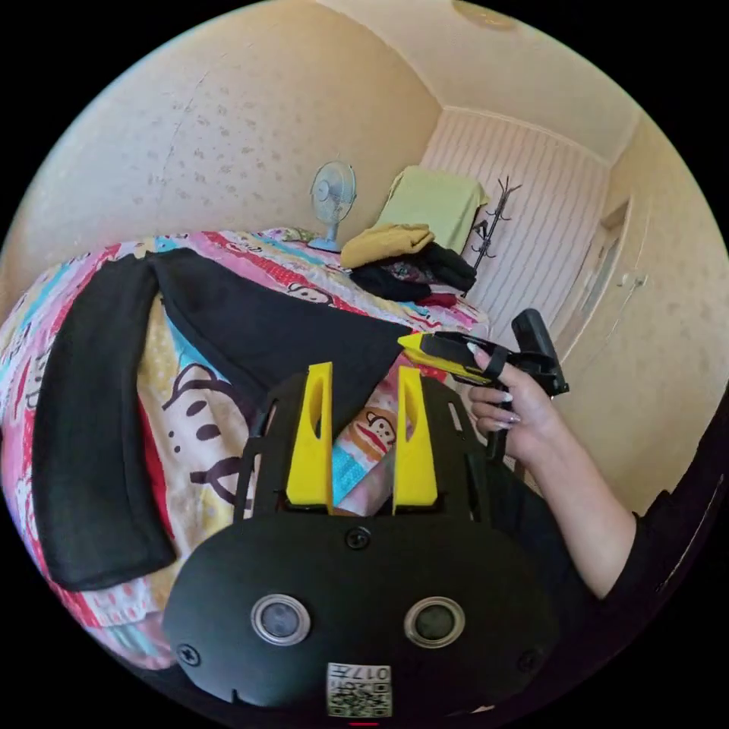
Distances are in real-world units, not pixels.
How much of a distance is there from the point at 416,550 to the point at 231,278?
1.930 ft

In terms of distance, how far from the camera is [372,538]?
4.6cm

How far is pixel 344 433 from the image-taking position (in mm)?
242

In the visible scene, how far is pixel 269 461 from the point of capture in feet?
0.228

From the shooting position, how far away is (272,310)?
0.389 meters

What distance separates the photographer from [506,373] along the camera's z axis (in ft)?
0.582

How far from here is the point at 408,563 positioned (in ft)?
0.131

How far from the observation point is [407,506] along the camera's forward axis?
0.061 m

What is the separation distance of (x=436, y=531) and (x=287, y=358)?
30.8 cm

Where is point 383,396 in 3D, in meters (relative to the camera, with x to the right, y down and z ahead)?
(0.022, 0.033, 0.306)

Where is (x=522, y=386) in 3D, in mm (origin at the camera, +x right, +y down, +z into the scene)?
(145, 13, 171)

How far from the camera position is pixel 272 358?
308 millimetres

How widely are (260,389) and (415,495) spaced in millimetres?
256

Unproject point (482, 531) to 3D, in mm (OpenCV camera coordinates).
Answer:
(32, 45, 45)

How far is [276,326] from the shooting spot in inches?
14.20

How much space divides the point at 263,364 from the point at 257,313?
13.9cm

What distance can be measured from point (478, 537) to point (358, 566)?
0.033 m

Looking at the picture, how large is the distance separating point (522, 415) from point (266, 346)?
35.7 centimetres
